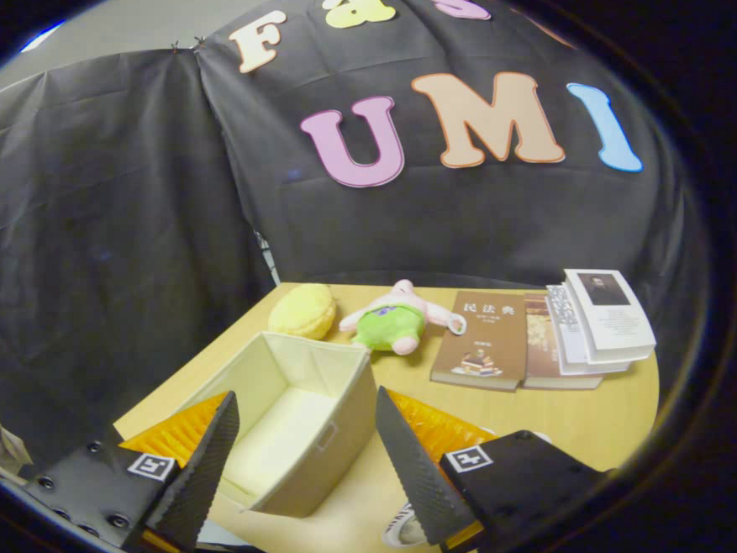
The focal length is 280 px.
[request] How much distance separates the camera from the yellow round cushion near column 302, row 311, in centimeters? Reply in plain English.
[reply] Along the camera's viewing axis, the yellow round cushion near column 302, row 311 is 59.8 cm out.
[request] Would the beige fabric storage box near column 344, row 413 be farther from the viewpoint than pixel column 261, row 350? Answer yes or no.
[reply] No.
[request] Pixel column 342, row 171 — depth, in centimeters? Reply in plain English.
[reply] Pixel column 342, row 171 lies at roughly 80.8 cm from the camera.
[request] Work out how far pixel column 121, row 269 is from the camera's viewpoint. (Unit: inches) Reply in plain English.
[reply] The camera sees pixel column 121, row 269 at a depth of 21.0 in.
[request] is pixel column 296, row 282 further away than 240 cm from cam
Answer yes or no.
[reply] No.
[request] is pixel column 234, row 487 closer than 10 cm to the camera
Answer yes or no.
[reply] No.
